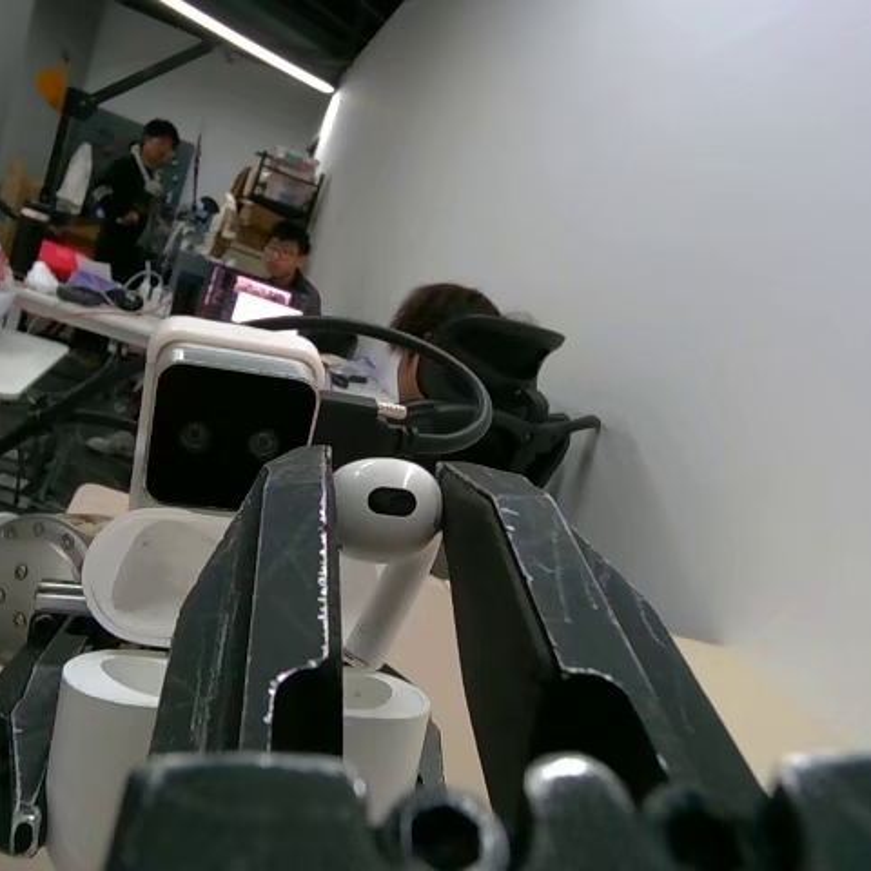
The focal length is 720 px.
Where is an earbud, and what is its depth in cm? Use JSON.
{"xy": [389, 499], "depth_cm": 9.8}
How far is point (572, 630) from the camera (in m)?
0.063
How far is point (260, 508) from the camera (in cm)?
7.8
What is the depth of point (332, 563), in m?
0.069
